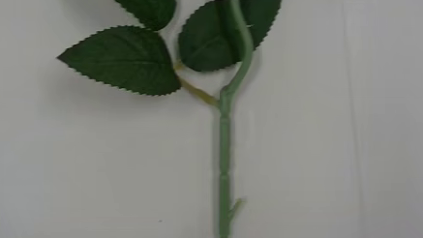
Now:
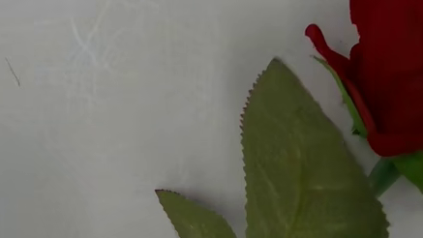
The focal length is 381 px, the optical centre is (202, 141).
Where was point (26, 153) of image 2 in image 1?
out of view
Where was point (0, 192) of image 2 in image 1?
out of view
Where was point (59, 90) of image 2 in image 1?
out of view
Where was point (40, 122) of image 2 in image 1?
out of view
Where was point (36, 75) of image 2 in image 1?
out of view
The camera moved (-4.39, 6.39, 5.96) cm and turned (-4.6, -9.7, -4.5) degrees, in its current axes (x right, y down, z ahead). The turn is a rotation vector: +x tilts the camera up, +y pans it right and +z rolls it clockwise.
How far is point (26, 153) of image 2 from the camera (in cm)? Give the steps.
Match in image 1: out of view, so can't triangulate
Estimated depth ≈ 16.7 cm
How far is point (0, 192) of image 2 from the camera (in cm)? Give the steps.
Match in image 1: out of view, so can't triangulate
Estimated depth ≈ 17.1 cm
